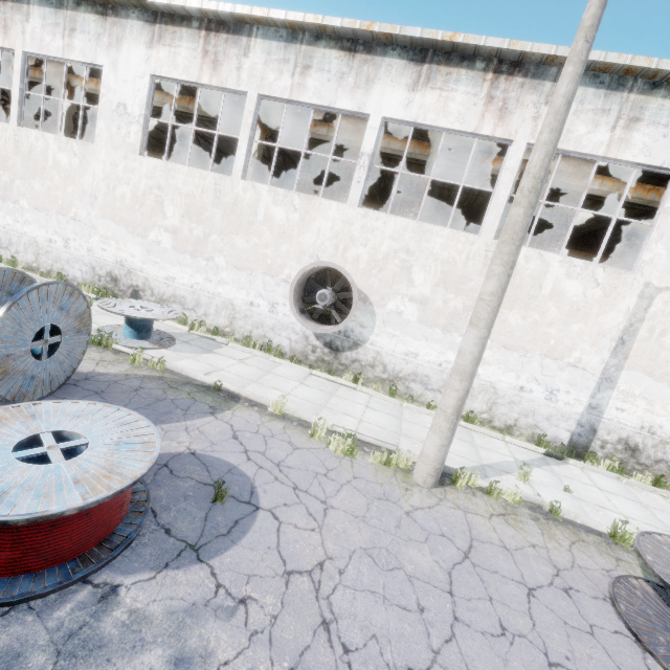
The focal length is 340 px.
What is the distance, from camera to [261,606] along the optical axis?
343 centimetres

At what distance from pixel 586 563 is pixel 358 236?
9110mm

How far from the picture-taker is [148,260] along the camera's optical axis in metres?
12.4

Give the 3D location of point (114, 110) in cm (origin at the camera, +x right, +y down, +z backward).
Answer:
(-783, -798, -1190)

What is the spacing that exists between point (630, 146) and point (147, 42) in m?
15.0

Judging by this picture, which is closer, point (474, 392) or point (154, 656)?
point (154, 656)

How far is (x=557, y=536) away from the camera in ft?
19.4

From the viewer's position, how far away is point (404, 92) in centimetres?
964

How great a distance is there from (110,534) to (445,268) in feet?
31.3

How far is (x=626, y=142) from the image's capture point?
28.2ft

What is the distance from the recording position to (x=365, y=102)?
9914 mm

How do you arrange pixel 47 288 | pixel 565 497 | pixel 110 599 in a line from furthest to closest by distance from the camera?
1. pixel 565 497
2. pixel 47 288
3. pixel 110 599

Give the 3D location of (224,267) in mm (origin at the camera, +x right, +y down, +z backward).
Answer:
(-3858, -2359, -11703)

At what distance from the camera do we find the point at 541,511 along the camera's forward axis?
21.6 ft

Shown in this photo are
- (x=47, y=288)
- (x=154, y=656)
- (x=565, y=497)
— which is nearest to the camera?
(x=154, y=656)

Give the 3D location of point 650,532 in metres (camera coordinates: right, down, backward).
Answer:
(4.84, 3.03, -5.14)

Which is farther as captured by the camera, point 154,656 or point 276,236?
point 276,236

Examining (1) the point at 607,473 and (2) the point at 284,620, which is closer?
(2) the point at 284,620

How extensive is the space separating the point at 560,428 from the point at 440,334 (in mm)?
4409

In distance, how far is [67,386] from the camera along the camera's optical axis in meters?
6.35

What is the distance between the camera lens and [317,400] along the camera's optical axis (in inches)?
350

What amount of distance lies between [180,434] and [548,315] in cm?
978

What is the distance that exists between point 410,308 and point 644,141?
710 centimetres
